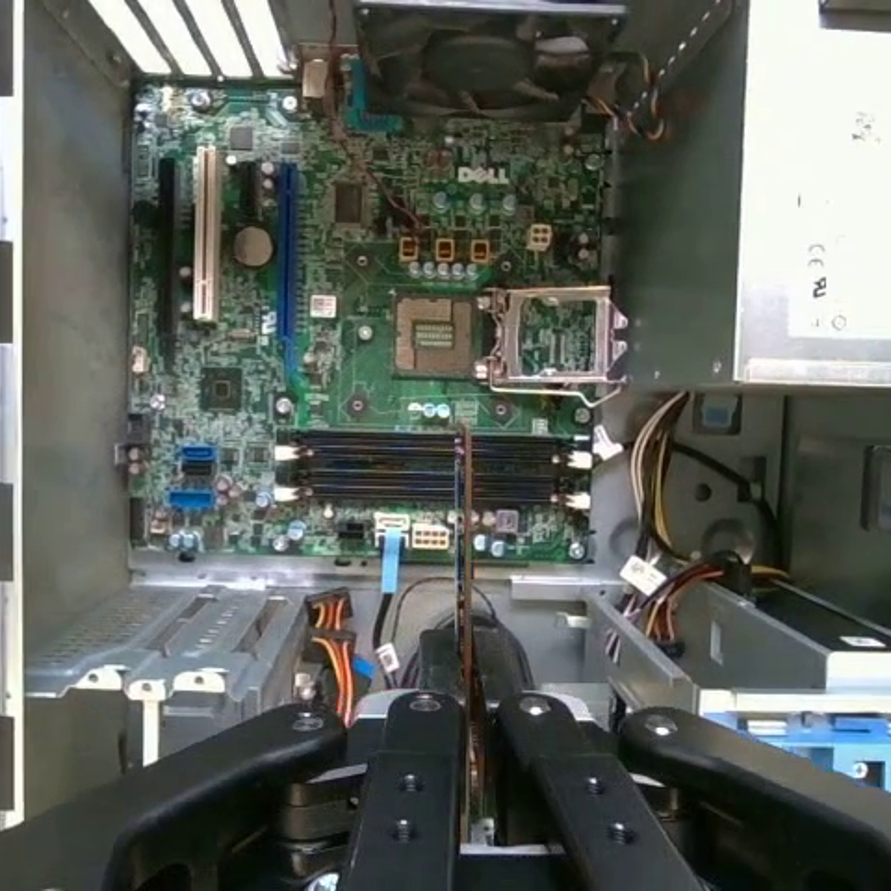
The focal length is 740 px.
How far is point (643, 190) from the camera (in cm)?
34.6
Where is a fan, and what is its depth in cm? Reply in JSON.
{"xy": [518, 60], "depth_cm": 27.7}
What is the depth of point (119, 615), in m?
0.339
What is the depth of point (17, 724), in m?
0.240
